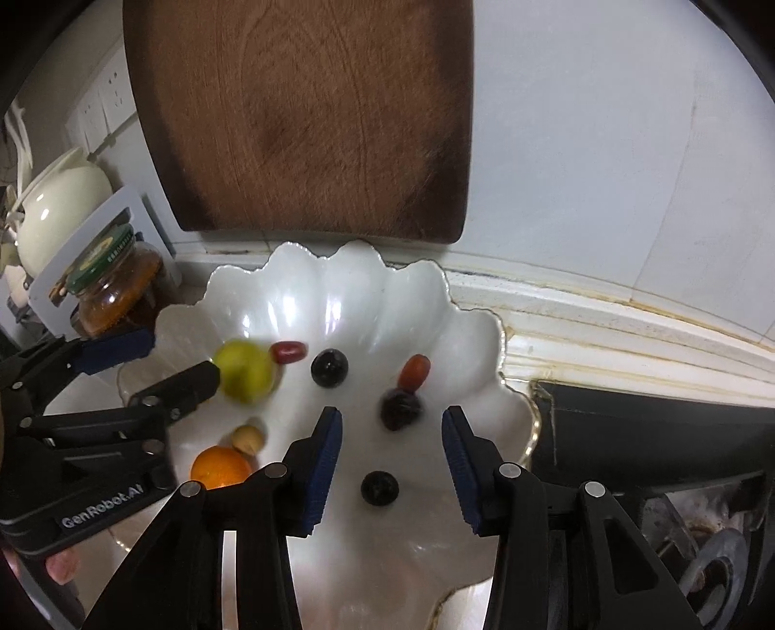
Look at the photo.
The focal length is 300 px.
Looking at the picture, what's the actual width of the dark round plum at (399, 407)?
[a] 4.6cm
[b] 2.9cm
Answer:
[b]
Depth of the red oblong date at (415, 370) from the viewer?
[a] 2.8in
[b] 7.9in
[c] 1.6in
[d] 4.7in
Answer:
[b]
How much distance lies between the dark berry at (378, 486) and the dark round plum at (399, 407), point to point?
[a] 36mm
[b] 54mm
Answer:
[b]
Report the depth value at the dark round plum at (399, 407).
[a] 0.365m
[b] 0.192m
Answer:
[b]
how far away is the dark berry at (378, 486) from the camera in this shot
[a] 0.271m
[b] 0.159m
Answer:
[b]
